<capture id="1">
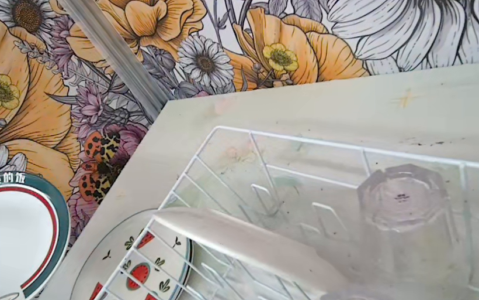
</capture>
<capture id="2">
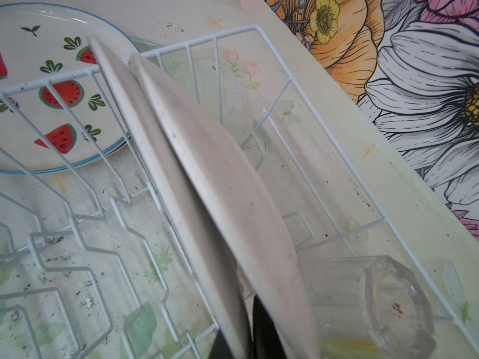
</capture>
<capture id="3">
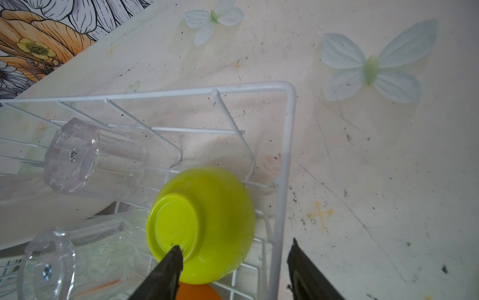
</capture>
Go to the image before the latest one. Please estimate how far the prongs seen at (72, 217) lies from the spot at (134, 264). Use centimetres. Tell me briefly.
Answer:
Roughly 7.9cm.
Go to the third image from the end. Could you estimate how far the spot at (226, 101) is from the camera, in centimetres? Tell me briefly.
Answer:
The depth is 76.5cm.
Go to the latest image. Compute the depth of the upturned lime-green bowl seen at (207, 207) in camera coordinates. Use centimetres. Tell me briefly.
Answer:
It's 13.6cm away.
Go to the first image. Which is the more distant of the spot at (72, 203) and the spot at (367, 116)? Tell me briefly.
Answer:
The spot at (72, 203) is farther.
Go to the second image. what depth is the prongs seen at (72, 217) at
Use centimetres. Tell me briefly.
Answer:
The depth is 21.6cm.
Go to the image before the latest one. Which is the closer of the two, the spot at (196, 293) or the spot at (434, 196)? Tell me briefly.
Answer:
It looks like the spot at (196, 293) is nearer.
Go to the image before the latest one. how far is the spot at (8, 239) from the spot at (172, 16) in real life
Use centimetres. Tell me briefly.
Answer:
The distance is about 35.3cm.
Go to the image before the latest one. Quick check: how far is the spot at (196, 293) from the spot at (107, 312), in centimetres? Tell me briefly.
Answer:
Just about 8.5cm.
